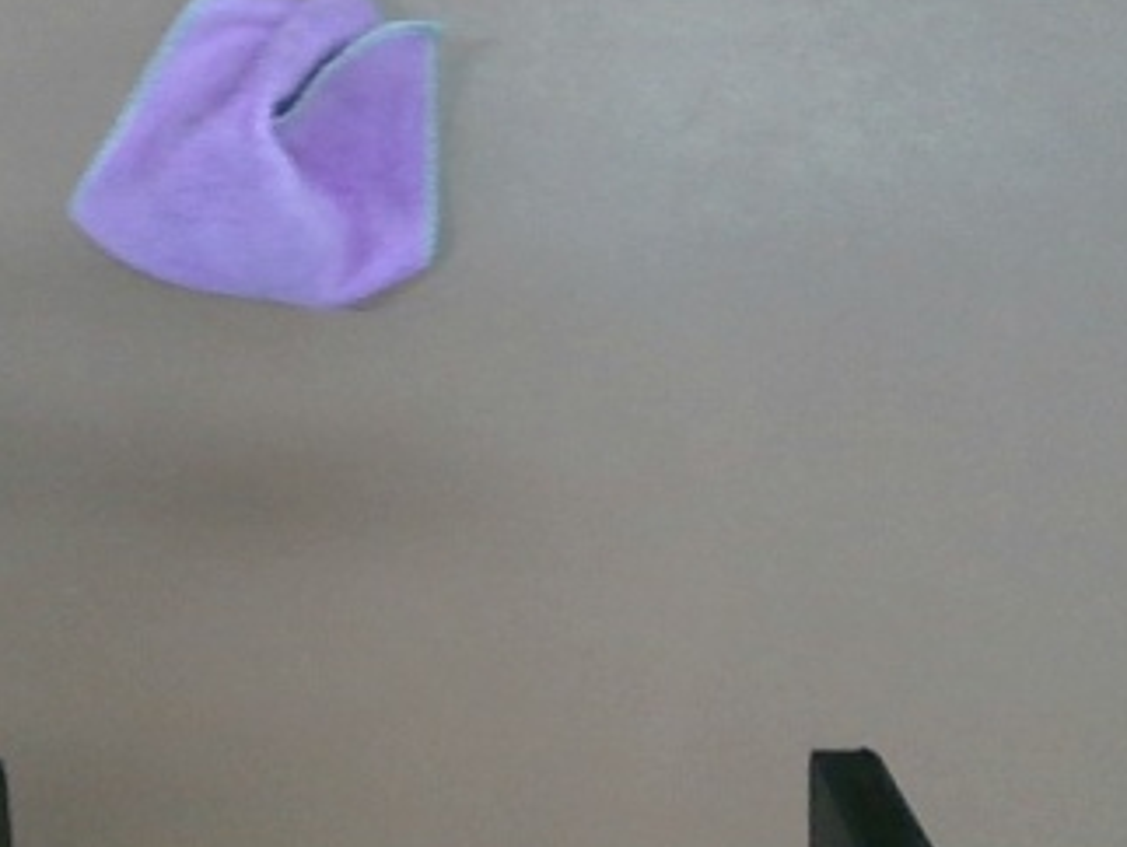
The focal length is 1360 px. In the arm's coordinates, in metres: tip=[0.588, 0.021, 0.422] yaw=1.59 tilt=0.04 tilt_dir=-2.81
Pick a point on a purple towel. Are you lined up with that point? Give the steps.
Purple towel: pixel (267, 162)
Spot straight below the gripper: (483, 333)
Error right in the picture: about -0.080 m
Error up in the picture: about 0.076 m
Picture right, in the arm's axes = (cos(yaw), sin(yaw)) = (cos(1.59), sin(1.59)) = (-0.019, 1.000)
Picture up, in the arm's axes = (-sin(yaw), cos(yaw)) = (-1.000, -0.019)
Move = error right * picture right + error up * picture up = -0.080 * (-0.019, 1.000) + 0.076 * (-1.000, -0.019) = (-0.074, -0.081) m
New position = tip + move = (0.588, 0.021) + (-0.074, -0.081) = (0.514, -0.060) m
Distance to move = sqrt((-0.074)^2 + (-0.081)^2) = 0.110 m
Lined up (within 0.02 m)? 0.110 >= 0.02, so no
